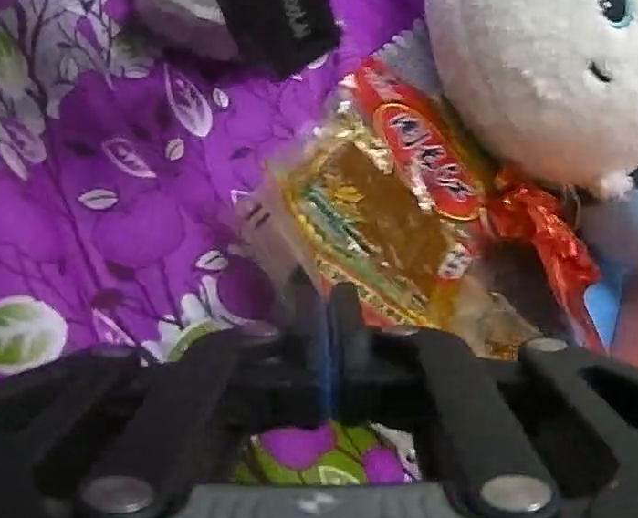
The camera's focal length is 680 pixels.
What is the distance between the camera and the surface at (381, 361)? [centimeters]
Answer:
I'd estimate 10.4 centimeters.
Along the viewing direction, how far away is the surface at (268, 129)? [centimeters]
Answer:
About 23.9 centimeters.
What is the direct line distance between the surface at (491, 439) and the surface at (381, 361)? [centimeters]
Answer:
I get 3.6 centimeters.
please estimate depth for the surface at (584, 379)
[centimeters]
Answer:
Its depth is about 8.6 centimeters.
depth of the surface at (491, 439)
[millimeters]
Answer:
About 70 millimeters from the camera.
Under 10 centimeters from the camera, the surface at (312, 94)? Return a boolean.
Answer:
false
